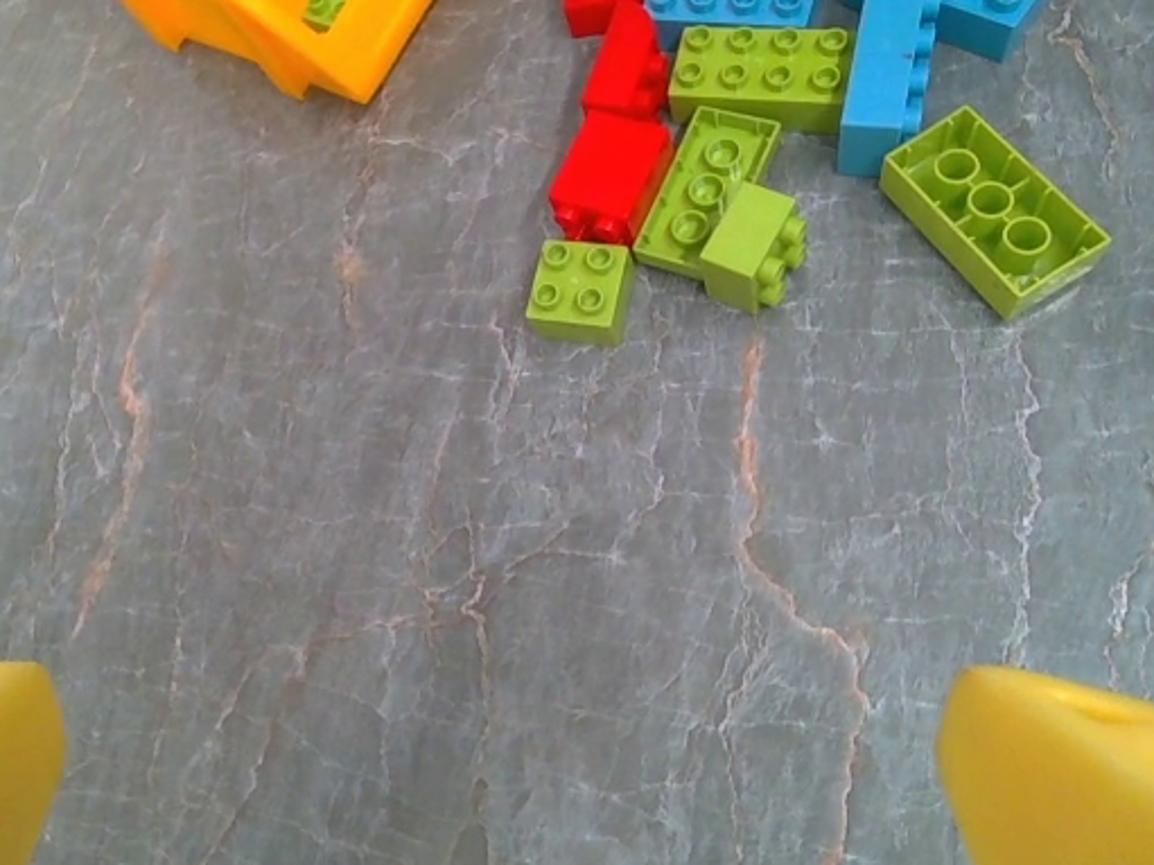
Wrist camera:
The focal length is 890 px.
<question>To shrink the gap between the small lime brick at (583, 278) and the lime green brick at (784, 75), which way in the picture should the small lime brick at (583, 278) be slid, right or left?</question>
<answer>Right</answer>
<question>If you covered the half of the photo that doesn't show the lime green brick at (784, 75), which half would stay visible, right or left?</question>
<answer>Right</answer>
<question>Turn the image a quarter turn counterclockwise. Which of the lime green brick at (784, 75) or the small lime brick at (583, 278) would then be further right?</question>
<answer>The small lime brick</answer>
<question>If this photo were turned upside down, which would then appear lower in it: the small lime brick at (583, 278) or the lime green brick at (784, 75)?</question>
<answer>The lime green brick</answer>
